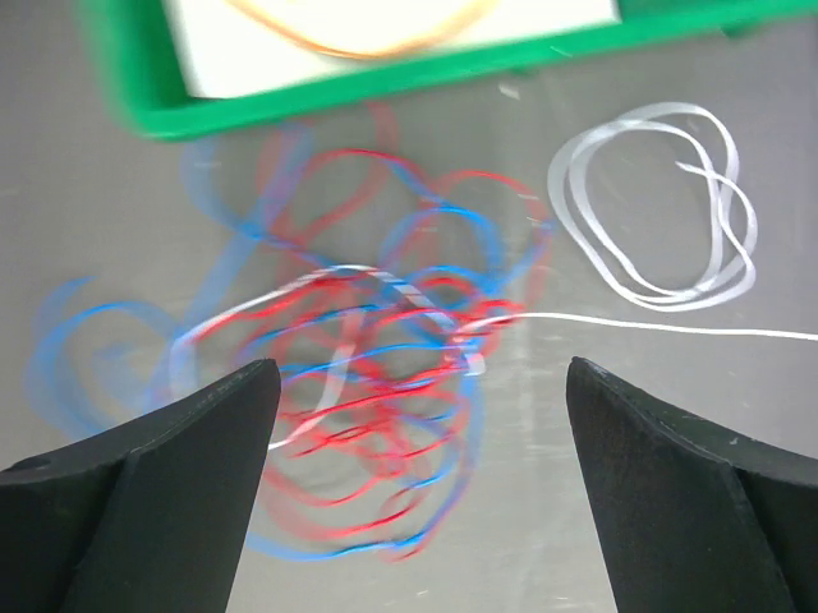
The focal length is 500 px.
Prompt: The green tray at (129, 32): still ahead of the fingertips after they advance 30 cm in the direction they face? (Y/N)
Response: N.

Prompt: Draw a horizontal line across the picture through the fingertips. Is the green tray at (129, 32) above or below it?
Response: Above.

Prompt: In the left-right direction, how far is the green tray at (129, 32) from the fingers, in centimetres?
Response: 11.9 cm left.

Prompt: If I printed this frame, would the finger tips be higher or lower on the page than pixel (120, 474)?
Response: Higher.

